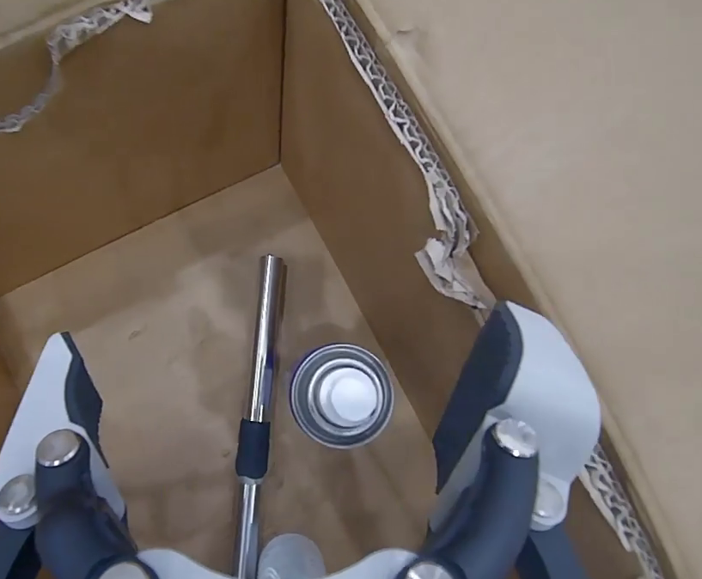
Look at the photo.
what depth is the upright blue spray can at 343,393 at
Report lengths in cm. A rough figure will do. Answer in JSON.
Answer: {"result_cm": 17}
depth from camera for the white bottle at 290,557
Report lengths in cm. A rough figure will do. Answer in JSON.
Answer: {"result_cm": 23}
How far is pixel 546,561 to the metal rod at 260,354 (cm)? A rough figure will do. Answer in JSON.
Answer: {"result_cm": 19}
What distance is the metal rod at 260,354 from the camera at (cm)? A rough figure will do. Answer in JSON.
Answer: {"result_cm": 24}
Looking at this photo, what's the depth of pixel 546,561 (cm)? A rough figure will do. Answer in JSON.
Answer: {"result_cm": 8}
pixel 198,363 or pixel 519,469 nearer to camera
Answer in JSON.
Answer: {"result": "pixel 519,469"}
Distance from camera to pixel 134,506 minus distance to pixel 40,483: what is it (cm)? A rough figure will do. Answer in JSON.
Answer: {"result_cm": 16}
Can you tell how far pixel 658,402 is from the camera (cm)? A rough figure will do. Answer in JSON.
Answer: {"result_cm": 12}
